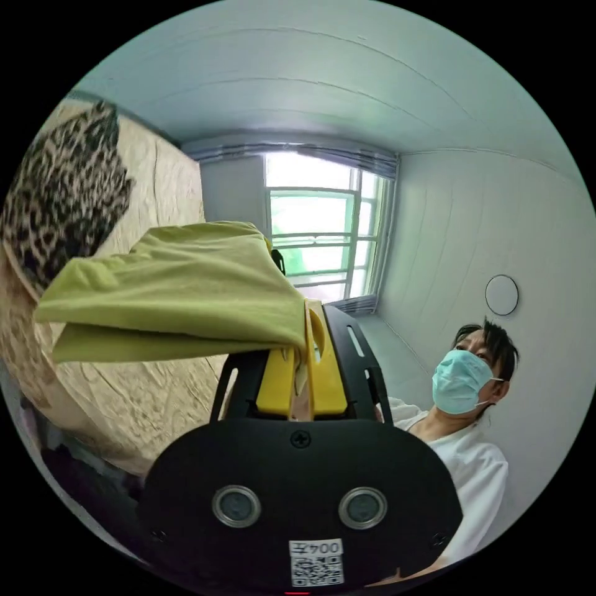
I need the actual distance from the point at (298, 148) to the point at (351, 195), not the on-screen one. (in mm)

1022 millimetres.

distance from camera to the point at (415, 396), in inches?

68.1 inches.

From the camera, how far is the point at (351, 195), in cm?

224.1 centimetres.

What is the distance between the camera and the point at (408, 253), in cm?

219.4 centimetres.

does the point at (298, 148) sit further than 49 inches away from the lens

Yes.

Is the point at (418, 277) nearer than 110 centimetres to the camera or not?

No.

